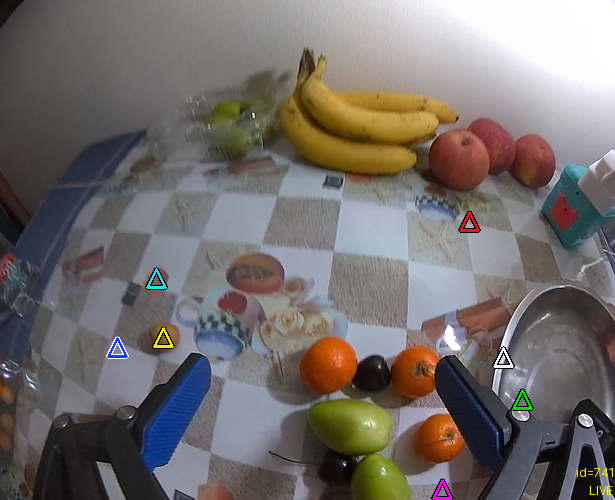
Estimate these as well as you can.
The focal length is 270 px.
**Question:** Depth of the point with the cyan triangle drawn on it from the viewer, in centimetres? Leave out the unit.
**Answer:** 24.3

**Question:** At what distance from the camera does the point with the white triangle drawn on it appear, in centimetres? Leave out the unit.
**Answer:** 14.6

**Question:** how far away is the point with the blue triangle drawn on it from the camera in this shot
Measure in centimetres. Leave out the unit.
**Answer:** 20.3

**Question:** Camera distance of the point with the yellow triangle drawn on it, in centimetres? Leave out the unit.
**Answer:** 18.6

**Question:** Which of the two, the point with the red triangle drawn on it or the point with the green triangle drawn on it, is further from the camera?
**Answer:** point with the red triangle drawn on it

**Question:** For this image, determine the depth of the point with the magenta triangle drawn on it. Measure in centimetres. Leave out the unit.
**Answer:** 12.1

